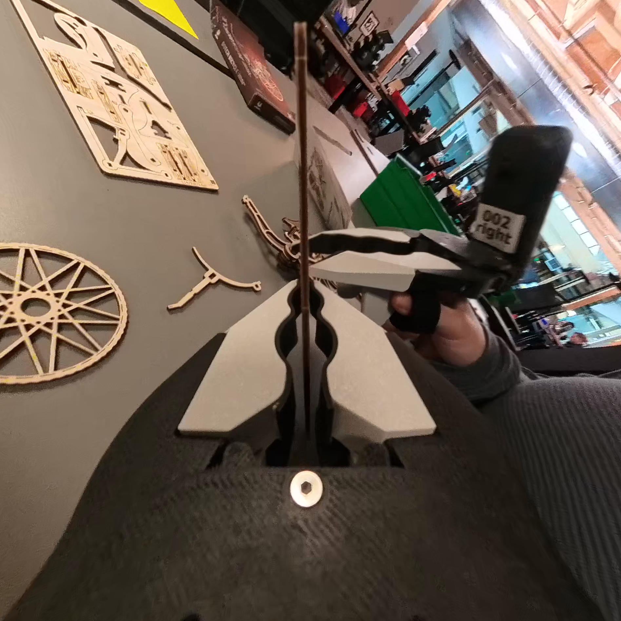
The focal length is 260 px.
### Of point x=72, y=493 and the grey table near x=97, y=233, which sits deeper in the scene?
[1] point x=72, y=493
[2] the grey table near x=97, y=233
2

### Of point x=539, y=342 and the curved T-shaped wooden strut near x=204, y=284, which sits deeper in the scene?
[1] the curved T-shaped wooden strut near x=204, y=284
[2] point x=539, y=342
2

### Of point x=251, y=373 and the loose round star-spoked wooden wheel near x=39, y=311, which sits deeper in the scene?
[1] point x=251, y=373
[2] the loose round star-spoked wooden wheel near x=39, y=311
2

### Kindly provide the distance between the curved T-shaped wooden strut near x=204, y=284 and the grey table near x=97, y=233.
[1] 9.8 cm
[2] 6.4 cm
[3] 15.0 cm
2

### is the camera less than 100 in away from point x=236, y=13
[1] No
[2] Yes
2

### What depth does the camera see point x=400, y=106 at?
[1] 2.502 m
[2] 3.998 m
2

